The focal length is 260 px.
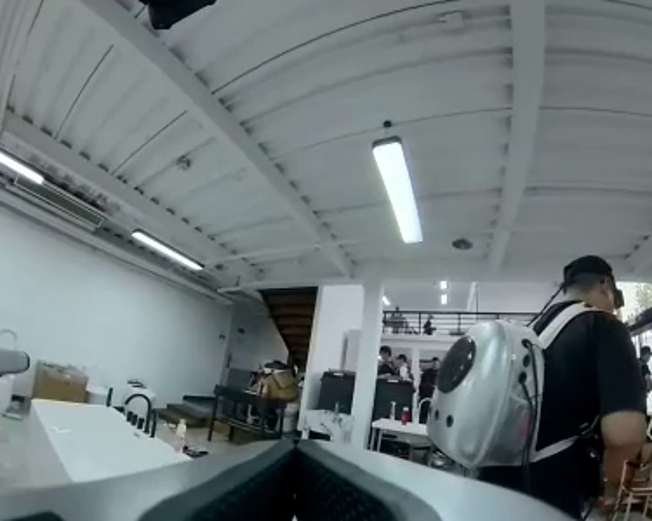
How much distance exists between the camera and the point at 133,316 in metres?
3.48

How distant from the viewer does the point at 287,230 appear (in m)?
3.09

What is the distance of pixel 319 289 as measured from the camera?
388.9 cm

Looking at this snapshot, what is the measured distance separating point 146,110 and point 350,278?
2.91 meters

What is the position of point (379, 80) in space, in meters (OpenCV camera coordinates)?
(0.332, -1.083, 1.467)

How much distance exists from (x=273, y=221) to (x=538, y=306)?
6.09 meters

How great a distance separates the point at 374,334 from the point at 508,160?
2280 mm

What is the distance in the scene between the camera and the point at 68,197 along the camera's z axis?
219.0 centimetres

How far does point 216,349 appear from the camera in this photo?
4.82m

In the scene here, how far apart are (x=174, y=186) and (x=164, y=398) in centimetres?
365.0

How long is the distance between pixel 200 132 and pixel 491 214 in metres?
2.62

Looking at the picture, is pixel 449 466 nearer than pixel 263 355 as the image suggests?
Yes

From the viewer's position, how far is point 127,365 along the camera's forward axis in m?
3.24

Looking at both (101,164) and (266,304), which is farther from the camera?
(266,304)

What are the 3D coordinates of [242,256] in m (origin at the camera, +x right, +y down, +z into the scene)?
(-1.086, -0.077, 3.333)

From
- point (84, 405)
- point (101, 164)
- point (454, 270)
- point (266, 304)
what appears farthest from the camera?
point (266, 304)

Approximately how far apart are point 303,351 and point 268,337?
0.79 meters

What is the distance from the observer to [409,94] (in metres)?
1.52

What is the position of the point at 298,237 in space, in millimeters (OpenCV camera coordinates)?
(-337, -292, 3217)

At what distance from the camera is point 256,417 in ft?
10.26

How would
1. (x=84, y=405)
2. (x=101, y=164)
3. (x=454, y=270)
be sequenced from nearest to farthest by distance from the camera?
(x=84, y=405), (x=101, y=164), (x=454, y=270)

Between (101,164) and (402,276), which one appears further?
(402,276)

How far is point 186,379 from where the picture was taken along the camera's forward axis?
412.7 cm
